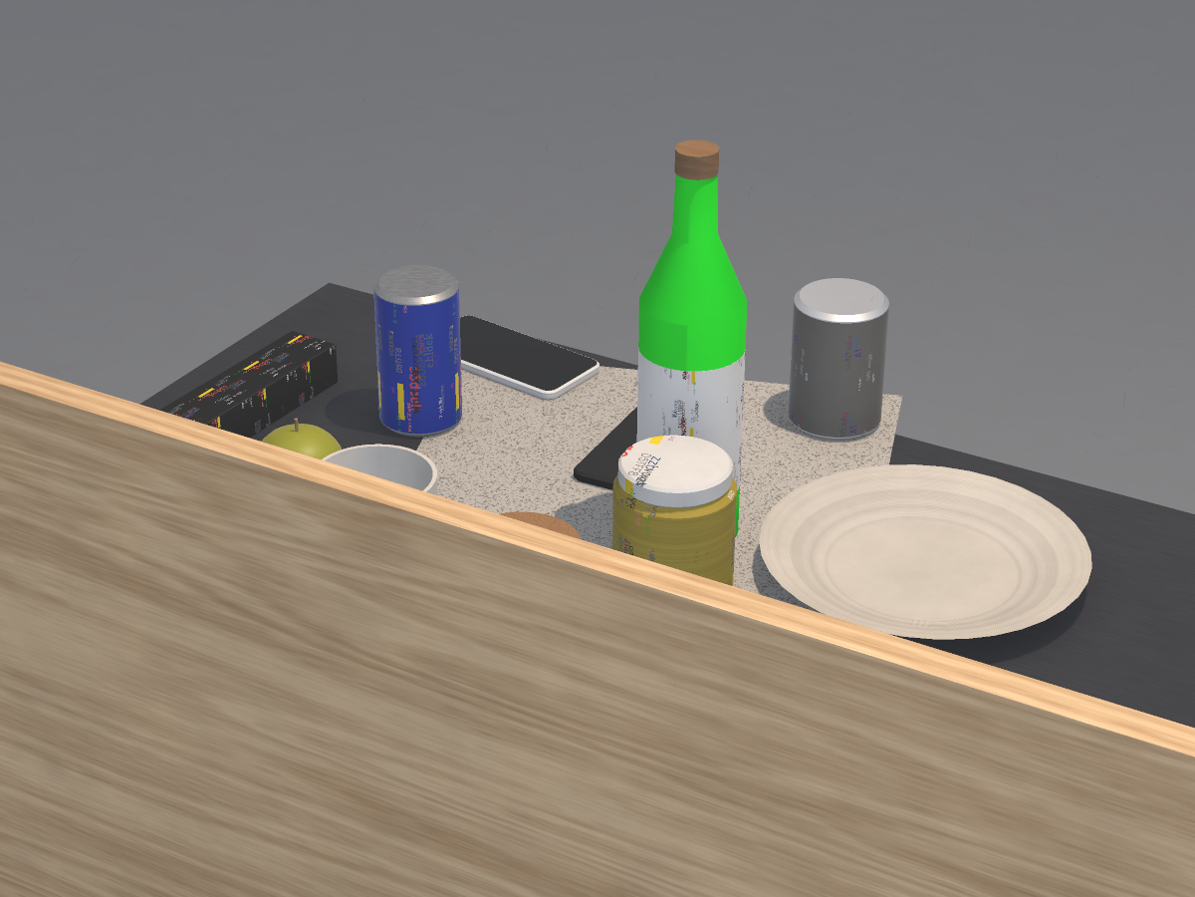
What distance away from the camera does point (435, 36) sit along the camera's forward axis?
459.2 centimetres

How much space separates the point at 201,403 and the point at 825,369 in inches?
19.10

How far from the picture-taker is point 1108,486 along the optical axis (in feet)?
10.257

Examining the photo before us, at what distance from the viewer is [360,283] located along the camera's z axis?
3.645m

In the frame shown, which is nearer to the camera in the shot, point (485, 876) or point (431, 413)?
point (485, 876)

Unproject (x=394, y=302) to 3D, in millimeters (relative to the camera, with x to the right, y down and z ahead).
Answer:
(-155, -112, 1846)

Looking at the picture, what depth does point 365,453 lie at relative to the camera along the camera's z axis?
1.709 m

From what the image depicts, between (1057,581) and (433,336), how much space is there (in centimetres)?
51.1

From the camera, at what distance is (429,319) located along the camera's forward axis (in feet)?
6.074

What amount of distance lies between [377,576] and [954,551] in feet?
2.131

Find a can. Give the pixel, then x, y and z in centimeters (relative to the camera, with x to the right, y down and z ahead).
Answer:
[837,358], at (18.6, -7.0, 186.2)

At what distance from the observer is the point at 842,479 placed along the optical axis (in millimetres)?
1809

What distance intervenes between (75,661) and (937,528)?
68.5cm

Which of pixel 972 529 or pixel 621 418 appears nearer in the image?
pixel 972 529

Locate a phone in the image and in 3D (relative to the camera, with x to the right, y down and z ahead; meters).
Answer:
(521, 360), at (-0.063, -0.073, 2.001)

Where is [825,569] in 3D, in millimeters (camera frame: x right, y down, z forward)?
(163, 87, 1727)

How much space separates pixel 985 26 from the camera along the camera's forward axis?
465.5cm

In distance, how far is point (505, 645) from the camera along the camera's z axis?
119.3cm

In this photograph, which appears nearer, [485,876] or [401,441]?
[485,876]
